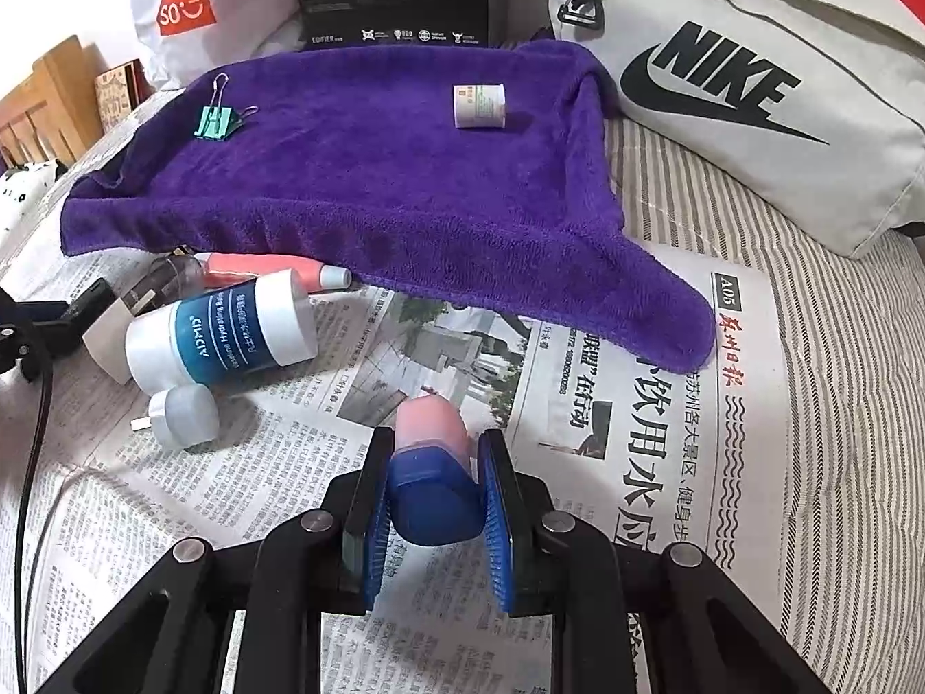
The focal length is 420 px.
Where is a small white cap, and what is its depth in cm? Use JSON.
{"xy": [283, 304], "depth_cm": 13.9}
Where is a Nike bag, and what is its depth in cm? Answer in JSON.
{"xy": [744, 41], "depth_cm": 15.8}
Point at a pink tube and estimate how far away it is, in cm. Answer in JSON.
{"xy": [225, 270], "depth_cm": 18.2}
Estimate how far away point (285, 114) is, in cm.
28.6
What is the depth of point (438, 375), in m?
0.159
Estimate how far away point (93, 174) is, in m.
0.215
